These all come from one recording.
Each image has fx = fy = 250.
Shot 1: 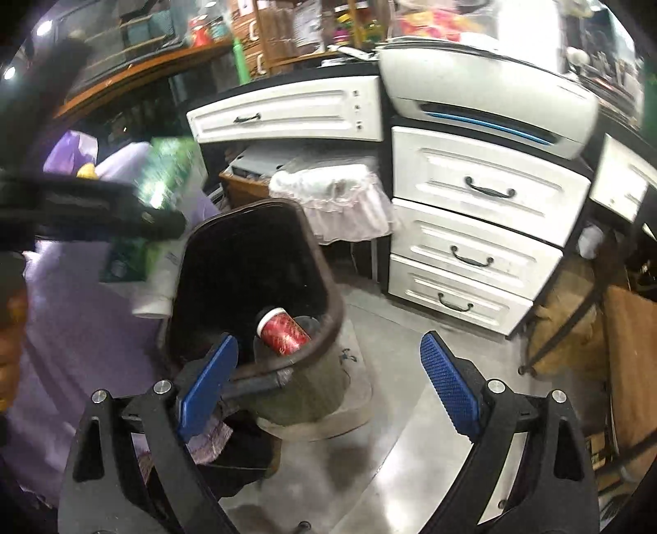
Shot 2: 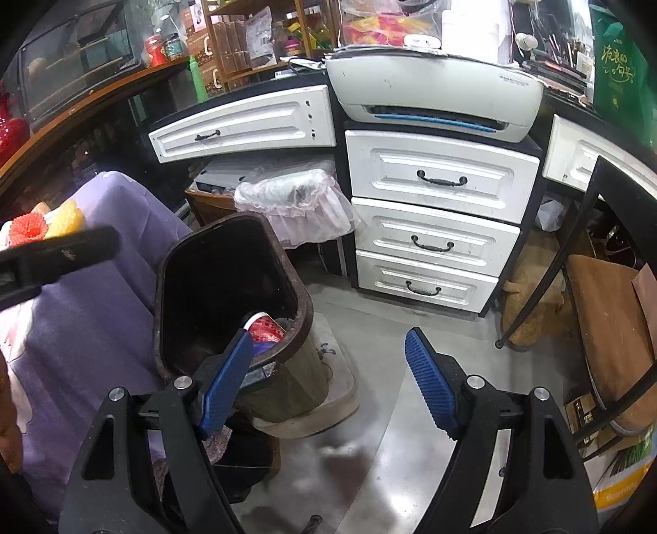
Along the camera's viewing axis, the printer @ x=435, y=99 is 34cm out.
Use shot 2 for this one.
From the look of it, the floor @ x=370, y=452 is 55cm from the camera.
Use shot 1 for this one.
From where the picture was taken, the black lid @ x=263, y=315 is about 52cm away.
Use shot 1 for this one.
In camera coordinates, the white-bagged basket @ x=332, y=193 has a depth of 61cm.
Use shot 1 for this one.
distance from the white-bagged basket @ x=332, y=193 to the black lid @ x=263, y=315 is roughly 33cm
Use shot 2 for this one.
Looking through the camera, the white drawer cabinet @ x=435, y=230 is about 58cm away.
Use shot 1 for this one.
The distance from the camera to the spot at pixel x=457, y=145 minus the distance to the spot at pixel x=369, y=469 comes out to -10cm.
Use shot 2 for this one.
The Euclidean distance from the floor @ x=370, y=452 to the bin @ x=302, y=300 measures 57cm.
